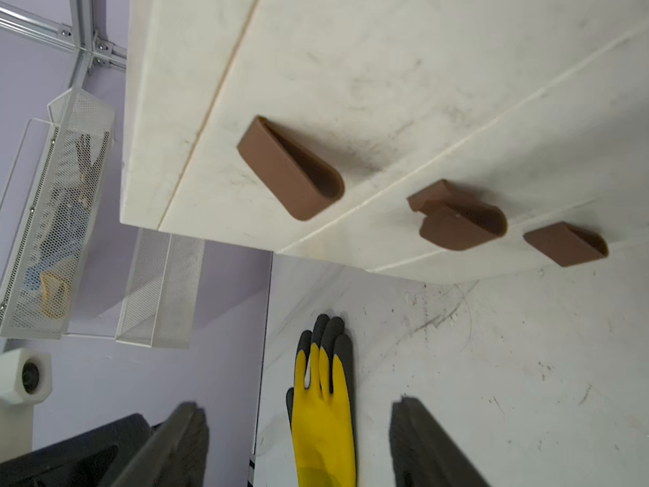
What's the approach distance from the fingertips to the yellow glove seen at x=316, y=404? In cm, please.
Roughly 21.5 centimetres
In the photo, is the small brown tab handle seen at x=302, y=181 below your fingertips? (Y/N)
N
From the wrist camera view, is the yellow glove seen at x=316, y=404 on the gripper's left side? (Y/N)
N
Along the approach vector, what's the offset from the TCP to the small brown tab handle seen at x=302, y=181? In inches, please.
Roughly 1.8 inches
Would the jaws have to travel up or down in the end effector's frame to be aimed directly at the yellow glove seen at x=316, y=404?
Down
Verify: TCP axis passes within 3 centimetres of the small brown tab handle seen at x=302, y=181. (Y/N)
N
